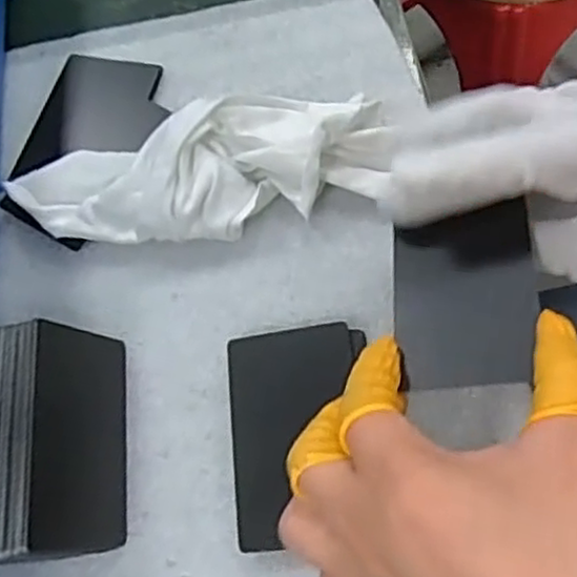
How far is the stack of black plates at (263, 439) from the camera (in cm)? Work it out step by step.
Opposite edges: (265, 333), (277, 550)
Physical span: about 9.2 cm
Apparent span = sqrt((277 - 265)^2 + (550 - 333)^2) = 217 px
Focal length: about 750 px
Distance from the camera = focal length * physical span / apparent span = 750 * 9.2 / 217 = 31.8 cm
